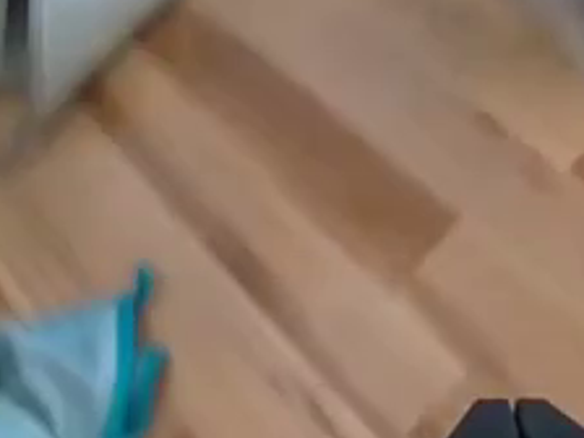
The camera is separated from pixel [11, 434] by 14.5 inches.
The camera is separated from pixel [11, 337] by 15.1 inches.
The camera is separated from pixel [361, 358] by 13.6 inches.
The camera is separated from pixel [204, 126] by 17.3 inches.
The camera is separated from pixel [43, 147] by 18.9 inches.
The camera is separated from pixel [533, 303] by 12.7 inches.
